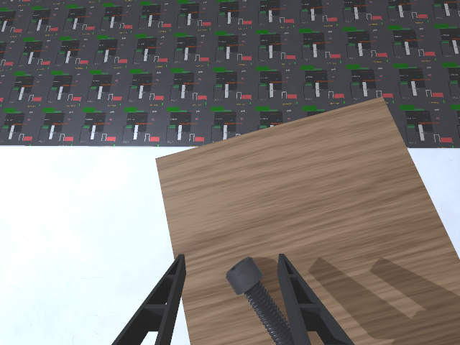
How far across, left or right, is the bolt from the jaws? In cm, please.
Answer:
2.5 centimetres to the right
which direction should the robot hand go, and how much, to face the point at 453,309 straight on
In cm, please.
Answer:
20.7 centimetres to the right, then 9.0 centimetres down
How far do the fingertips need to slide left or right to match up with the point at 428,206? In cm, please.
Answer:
20.2 centimetres to the right
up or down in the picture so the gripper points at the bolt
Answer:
Down
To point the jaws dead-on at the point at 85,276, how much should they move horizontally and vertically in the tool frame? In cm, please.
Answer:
15.4 centimetres to the left, then 8.5 centimetres down
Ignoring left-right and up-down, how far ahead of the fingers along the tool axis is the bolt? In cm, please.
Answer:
3.1 centimetres
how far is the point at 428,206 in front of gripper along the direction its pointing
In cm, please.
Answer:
8.8 centimetres
